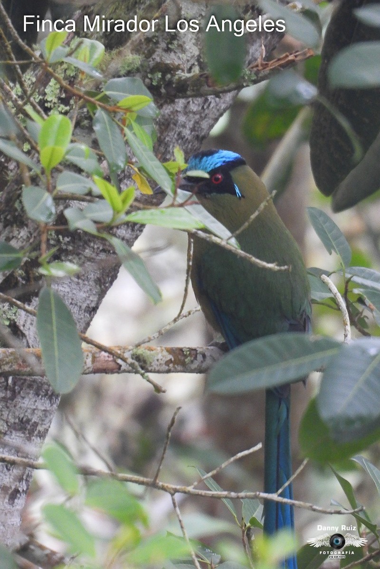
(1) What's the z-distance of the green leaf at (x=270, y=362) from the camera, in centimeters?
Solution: 71.8cm.
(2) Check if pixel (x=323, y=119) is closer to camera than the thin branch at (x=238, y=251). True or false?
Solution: False.
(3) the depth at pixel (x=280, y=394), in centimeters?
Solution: 135.4cm.
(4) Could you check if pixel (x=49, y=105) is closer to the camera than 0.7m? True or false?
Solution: False.
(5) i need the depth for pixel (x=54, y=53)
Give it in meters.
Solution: 0.884m.
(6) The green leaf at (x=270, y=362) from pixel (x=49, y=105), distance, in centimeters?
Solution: 51.7cm.
